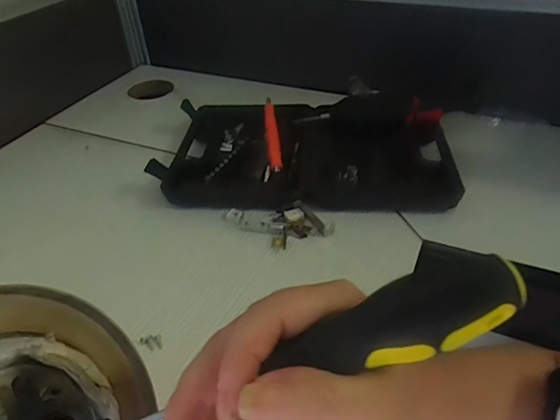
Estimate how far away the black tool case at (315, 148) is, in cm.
56.2
